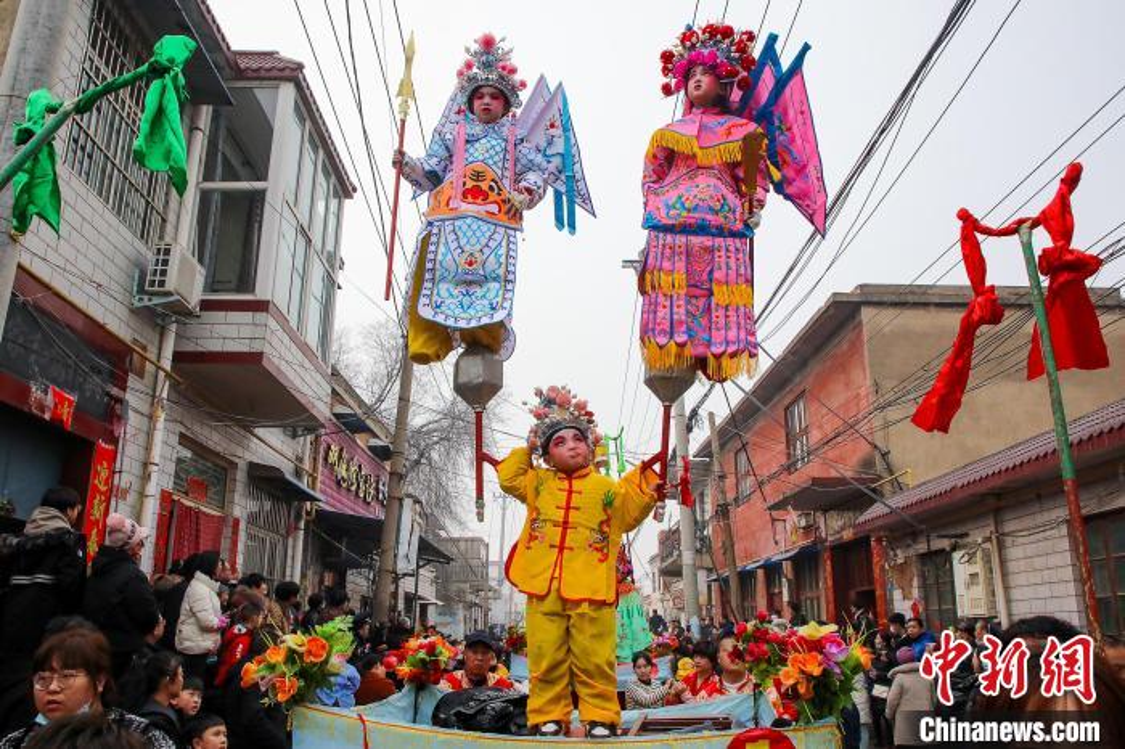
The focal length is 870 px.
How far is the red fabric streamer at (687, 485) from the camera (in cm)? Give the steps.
Endpoints: (683, 456), (687, 507)
True span ≈ 29.9 cm
Span in pixels = √((687 - 683)² + (507 - 456)²) = 51 px
Depth = focal length × true span / span in pixels = 870 × 29.9 / 51 = 510.1 cm
